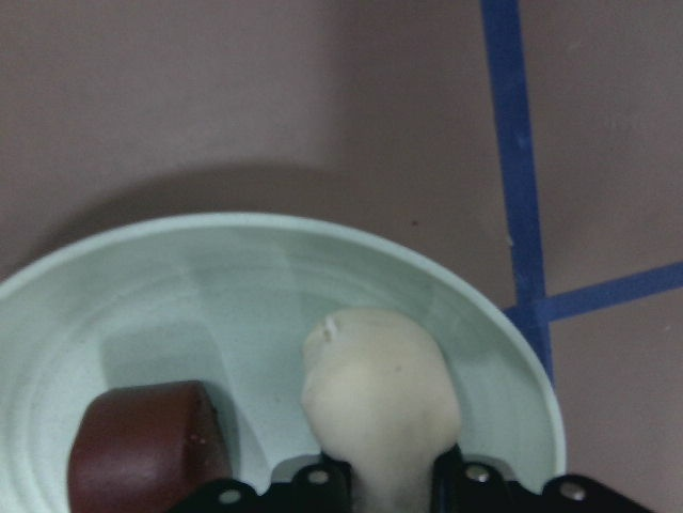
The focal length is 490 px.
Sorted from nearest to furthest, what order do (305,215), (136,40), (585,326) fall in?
(136,40)
(305,215)
(585,326)

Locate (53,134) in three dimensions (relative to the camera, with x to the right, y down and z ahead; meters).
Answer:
(-0.078, -0.032, 0.131)

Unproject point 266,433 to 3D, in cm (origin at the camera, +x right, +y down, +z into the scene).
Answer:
(-2.8, 6.2, 17.2)

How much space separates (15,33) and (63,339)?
0.084m

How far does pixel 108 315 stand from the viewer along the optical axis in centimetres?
14.8

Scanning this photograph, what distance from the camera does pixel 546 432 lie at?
15.5cm

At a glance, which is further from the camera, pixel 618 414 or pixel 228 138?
pixel 618 414

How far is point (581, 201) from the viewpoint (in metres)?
0.152

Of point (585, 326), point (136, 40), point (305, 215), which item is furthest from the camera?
point (585, 326)

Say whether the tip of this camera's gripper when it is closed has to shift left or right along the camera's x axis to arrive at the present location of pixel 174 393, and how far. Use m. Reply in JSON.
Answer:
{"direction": "left", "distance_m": 0.062}

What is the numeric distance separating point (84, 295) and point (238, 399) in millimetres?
59

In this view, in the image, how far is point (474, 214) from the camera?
150 mm

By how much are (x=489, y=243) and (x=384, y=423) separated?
6.5 cm

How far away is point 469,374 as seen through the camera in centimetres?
16.2

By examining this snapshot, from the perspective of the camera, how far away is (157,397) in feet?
0.474

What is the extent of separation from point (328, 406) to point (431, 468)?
30mm

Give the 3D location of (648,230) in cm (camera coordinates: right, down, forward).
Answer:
(9.7, -0.8, 15.7)

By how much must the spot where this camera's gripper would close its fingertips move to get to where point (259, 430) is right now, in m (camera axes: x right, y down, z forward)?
(-0.042, 0.002, 0.011)

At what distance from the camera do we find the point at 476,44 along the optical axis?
0.432ft

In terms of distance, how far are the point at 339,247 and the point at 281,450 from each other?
87 millimetres

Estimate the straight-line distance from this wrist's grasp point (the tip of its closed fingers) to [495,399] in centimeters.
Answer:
3.9

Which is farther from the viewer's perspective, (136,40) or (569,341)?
(569,341)

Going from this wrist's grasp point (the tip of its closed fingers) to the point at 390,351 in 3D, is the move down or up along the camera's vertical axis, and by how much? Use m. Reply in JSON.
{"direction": "up", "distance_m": 0.032}

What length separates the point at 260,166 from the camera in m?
0.139

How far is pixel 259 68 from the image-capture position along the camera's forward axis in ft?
0.424

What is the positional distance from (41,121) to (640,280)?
187 millimetres
